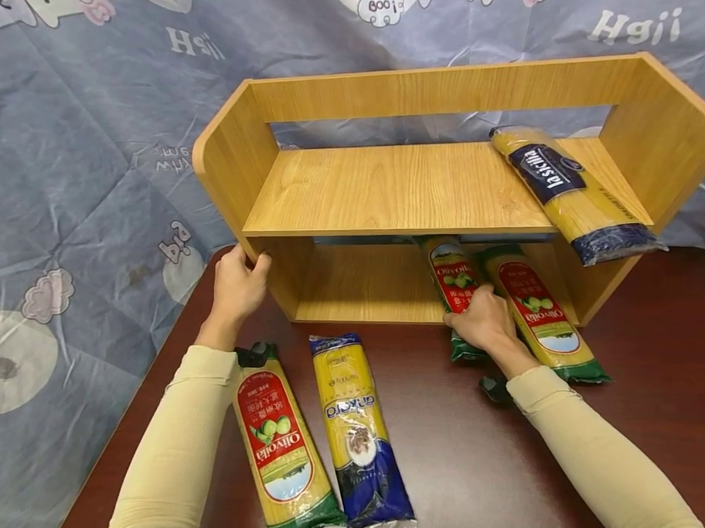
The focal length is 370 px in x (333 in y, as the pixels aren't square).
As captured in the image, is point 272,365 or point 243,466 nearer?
point 243,466

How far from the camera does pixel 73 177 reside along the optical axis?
576 millimetres

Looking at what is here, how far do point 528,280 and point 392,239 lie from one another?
1.163 feet

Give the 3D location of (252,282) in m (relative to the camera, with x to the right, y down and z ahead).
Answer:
(-0.131, 0.027, 0.490)

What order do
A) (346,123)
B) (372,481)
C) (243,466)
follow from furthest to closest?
(346,123) → (243,466) → (372,481)

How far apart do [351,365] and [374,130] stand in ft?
1.360

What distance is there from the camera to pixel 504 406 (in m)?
0.516

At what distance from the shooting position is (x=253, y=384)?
57.9 centimetres

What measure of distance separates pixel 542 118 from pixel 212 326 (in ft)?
1.868

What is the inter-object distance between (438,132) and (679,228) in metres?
0.501

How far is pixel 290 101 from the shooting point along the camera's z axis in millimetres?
505

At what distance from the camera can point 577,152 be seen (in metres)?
0.482

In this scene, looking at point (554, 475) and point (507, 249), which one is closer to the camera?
point (554, 475)

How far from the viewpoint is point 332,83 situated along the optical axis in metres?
0.476

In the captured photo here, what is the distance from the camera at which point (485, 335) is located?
1.533 feet

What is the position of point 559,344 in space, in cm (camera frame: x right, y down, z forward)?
(30.8, 13.4, 52.7)

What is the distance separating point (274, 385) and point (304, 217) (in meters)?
0.297

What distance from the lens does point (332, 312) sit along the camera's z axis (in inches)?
26.34

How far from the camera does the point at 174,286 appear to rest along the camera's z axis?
30.87 inches

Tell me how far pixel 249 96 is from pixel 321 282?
375mm

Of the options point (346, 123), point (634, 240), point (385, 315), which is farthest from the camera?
point (385, 315)

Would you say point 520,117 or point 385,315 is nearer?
point 520,117

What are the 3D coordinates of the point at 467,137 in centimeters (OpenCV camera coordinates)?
(17.5, -21.4, 54.1)
